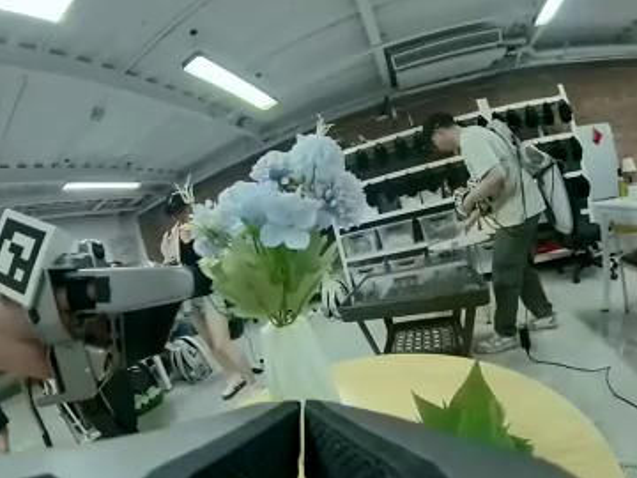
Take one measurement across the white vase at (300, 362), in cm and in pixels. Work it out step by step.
Physical span ≈ 5.9 cm
Endpoints: (266, 370), (325, 357)
Span in the image = sqrt((325 - 266)^2 + (370 - 357)^2) = 60 px
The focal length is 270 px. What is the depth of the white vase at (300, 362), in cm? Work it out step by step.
Distance from the camera = focal length * physical span / span in the image = 270 * 5.9 / 60 = 26.6 cm
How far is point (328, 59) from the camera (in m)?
2.521
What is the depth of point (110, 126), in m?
2.465
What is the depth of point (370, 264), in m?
3.189
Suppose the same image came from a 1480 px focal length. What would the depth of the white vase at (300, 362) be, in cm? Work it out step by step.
Distance from the camera = focal length * physical span / span in the image = 1480 * 5.9 / 60 = 145.5 cm
